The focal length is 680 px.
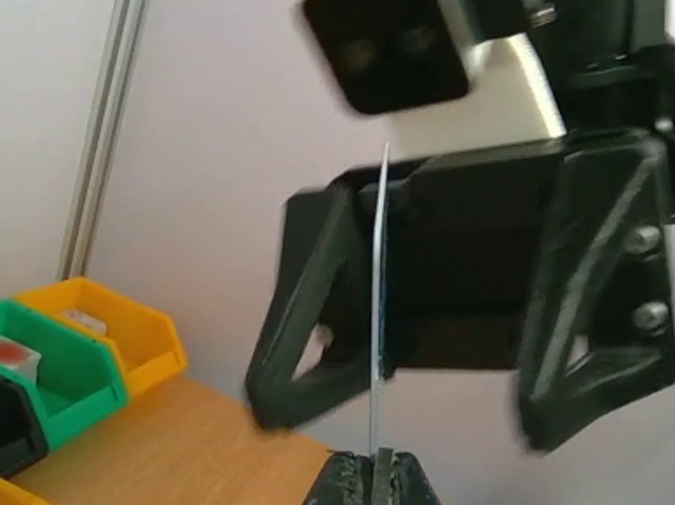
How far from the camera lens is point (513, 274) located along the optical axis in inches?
7.97

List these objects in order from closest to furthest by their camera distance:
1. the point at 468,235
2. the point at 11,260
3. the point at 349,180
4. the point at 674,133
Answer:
the point at 468,235 < the point at 349,180 < the point at 674,133 < the point at 11,260

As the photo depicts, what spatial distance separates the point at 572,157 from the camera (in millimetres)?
174

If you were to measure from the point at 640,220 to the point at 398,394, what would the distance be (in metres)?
0.70

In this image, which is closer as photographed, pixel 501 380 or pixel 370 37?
pixel 370 37

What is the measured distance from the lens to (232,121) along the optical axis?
2.825 ft

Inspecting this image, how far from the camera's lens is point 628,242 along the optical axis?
15.8 cm

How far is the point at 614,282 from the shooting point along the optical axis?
17.4 cm

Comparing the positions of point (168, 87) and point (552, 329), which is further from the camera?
point (168, 87)

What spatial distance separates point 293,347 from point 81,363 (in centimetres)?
64.7

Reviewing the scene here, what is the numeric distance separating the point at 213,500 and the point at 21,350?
0.887 feet

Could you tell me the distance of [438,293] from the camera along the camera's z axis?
21.6 centimetres

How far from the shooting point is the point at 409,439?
2.769ft

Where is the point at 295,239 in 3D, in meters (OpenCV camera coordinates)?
(-0.012, -0.004, 0.195)

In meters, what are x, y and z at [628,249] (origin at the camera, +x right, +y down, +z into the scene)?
(0.075, -0.001, 0.172)

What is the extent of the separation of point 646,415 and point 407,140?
66.8 cm

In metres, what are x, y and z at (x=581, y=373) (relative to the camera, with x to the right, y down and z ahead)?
(0.057, 0.028, 0.157)

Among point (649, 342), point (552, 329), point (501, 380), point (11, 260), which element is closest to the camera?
point (552, 329)

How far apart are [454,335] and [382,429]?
66.4 cm

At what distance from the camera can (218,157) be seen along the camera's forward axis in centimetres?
87.6

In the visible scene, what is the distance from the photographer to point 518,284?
20.3cm

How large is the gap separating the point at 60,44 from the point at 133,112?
129mm

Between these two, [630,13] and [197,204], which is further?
[197,204]
